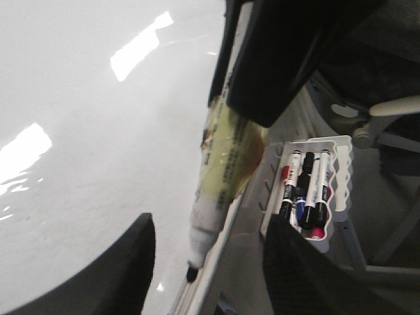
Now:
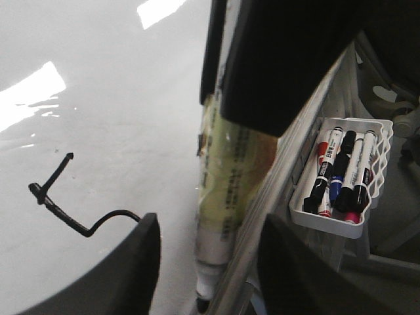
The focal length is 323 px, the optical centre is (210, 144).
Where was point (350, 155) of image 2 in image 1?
[310, 174]
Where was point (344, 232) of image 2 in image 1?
hidden
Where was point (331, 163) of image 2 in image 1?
[294, 185]
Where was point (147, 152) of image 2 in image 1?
[108, 206]
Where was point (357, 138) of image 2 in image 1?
[315, 158]
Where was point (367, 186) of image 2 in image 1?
[326, 202]
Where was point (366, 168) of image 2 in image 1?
[324, 186]
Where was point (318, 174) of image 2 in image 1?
[283, 197]
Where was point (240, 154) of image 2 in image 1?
moved
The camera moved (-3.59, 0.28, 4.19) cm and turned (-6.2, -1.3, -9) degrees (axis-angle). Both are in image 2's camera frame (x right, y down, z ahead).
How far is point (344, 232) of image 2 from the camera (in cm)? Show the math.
In image 1: hidden, so can't triangulate
Depth ≈ 37.3 cm
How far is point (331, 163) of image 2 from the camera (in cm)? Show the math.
In image 1: (294, 185)
Lens distortion: small
Without the rotation = (294, 185) rotated by (6.2, 1.3, 9) degrees = (296, 163)
Shift in x = 296 - 331 = -35 px
Pixels from centre = 296 - 210 = 86 px
Depth = (focal length · move right - pixels from centre · move ahead) / shift = (323 · (-3.59) - 86 · 4.19) / (-35) = (-1159.57 - 360.34) / (-35) = -1519.91 / (-35) = 43.4 cm
